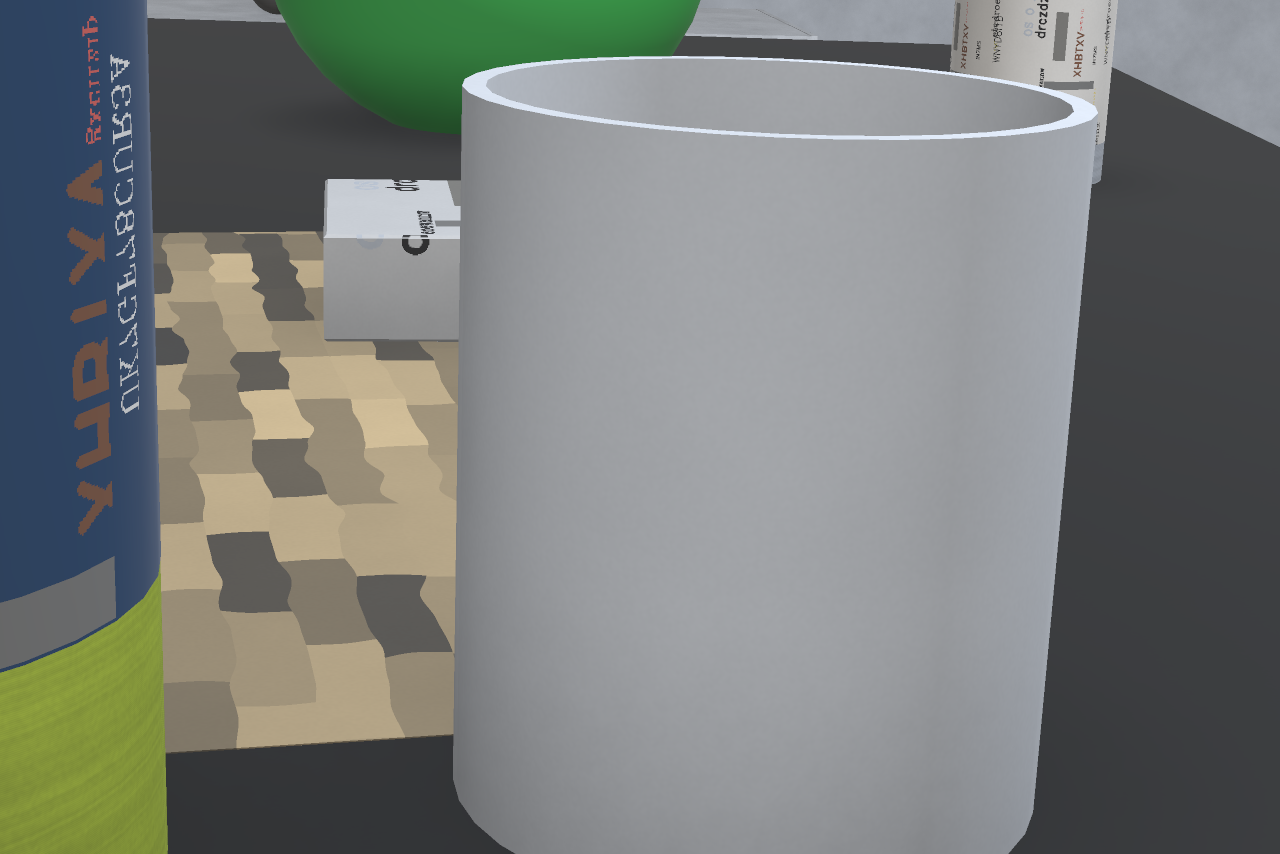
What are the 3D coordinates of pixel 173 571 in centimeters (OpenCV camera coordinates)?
(-8.1, 2.5, 37.9)

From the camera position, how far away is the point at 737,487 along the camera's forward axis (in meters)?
0.254

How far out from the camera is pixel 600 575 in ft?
0.862

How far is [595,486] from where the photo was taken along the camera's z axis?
26.0 cm

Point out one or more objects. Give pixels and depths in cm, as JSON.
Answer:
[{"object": "mug", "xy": [760, 452], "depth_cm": 25.2}]

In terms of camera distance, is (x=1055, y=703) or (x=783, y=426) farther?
(x=1055, y=703)

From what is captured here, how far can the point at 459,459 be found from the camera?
0.944ft

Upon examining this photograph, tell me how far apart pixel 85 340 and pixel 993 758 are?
124 millimetres

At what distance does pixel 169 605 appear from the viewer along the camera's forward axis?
1.192ft

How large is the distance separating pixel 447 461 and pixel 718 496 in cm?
20.0

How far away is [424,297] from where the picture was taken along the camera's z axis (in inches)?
21.36

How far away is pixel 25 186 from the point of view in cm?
22.2

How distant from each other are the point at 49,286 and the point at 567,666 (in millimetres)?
80

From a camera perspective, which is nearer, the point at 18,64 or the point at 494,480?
the point at 18,64

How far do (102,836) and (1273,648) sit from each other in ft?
0.664

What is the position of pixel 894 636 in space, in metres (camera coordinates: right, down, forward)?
(0.031, 0.025, 0.262)

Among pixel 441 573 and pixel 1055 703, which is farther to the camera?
pixel 441 573

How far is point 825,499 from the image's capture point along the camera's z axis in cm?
25.4
